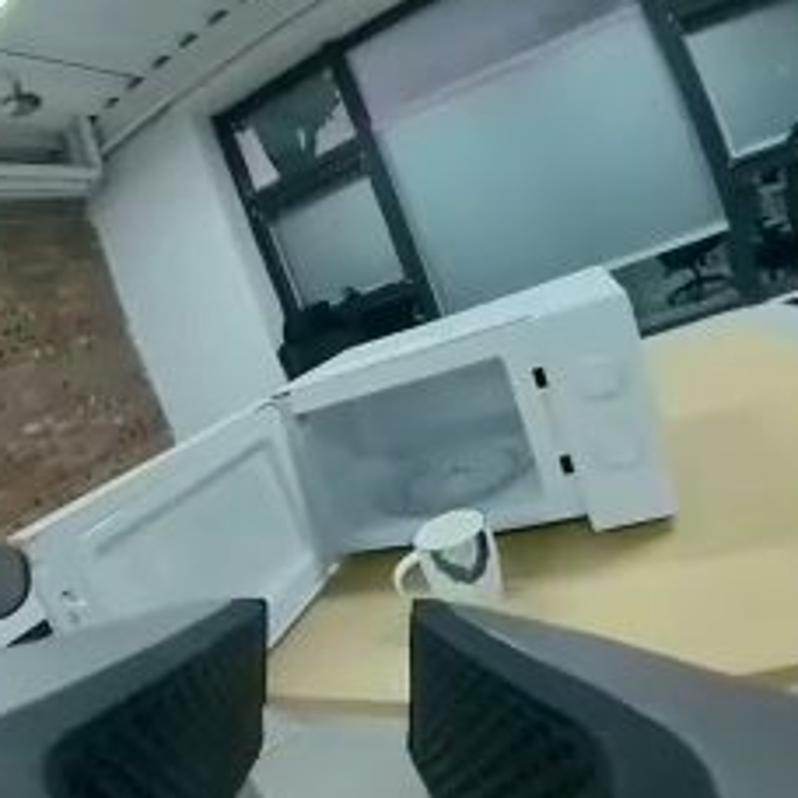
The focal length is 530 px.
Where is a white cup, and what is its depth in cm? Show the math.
Location: (456, 551)
Endpoints: (407, 558), (498, 558)
Apparent size = 498 - 407 = 91 px
Physical size ≈ 8.7 cm
Depth = focal length * physical size / apparent size = 530 * 8.7 / 91 = 50.7 cm
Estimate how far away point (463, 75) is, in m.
2.665
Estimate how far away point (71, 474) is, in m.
3.042
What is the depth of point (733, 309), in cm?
233.9
